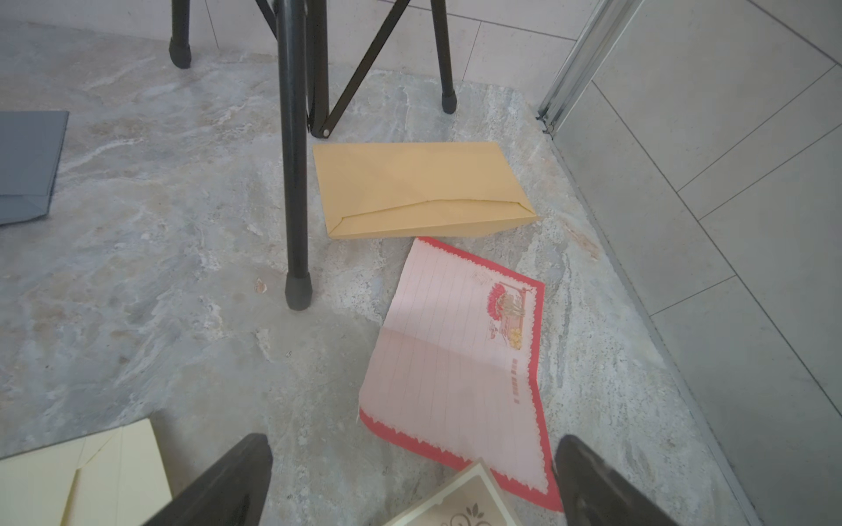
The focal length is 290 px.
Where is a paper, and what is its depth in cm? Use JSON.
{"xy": [448, 393], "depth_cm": 21.3}
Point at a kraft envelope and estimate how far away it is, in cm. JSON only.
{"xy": [396, 189], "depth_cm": 29.7}
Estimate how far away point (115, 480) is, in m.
0.157
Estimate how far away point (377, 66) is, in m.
0.402
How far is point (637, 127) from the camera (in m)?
0.317
